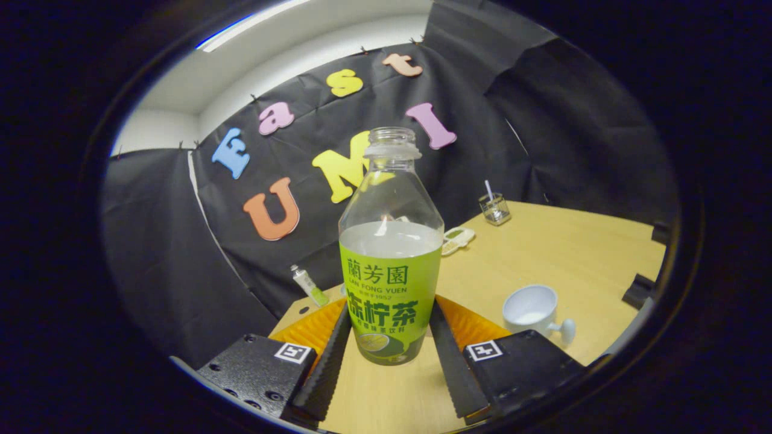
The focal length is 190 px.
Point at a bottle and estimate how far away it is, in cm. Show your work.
Position in the image: (389, 246)
Endpoints: (339, 246), (441, 246)
Size in the image = 441 − 339 = 102 px
Real size ≈ 5.2 cm
Distance from the camera = focal length × real size / size in the image = 190 × 5.2 / 102 = 9.7 cm
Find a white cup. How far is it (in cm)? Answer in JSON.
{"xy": [532, 302], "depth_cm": 18.3}
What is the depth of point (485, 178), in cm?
84.1
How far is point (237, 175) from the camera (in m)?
0.755
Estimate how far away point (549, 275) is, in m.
0.256
